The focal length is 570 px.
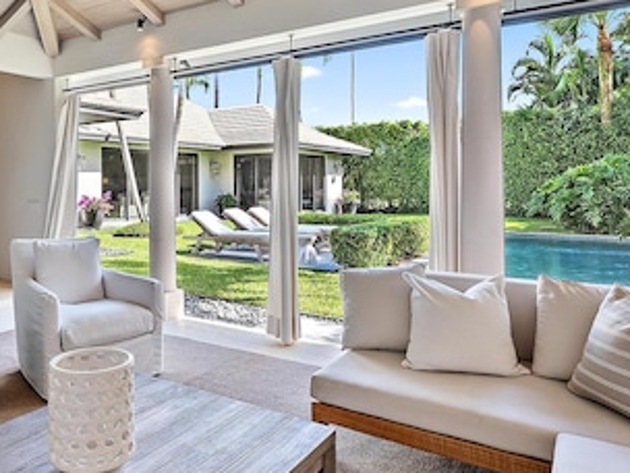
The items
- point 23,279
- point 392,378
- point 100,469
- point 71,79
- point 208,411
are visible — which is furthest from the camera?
point 71,79

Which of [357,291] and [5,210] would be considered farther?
[5,210]

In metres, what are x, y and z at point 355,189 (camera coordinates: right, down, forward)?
(0.54, -0.75, 9.03)

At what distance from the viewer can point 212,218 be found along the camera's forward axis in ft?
27.3

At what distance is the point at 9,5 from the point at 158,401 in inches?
175

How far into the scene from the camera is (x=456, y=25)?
3.97 m

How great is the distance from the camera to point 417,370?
2729 mm

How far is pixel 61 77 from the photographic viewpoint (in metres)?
5.63

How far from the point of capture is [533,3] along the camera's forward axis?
12.6 ft

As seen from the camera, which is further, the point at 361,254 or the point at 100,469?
the point at 361,254

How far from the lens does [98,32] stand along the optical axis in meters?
5.26

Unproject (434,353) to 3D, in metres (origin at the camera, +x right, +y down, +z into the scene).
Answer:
(0.49, 0.50, 2.73)

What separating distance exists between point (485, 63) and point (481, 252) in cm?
119

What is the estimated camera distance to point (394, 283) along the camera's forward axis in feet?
9.84

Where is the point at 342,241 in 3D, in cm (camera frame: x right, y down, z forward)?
(27, 4, 697)

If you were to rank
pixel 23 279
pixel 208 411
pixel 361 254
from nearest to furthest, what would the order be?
pixel 208 411 < pixel 23 279 < pixel 361 254

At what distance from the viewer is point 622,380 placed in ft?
7.69

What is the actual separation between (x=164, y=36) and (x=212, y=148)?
485 centimetres

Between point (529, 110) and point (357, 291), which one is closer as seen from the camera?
point (357, 291)

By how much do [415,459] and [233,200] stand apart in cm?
771

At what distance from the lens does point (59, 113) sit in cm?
568

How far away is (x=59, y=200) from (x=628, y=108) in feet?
18.6

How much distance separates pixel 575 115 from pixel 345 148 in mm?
3555
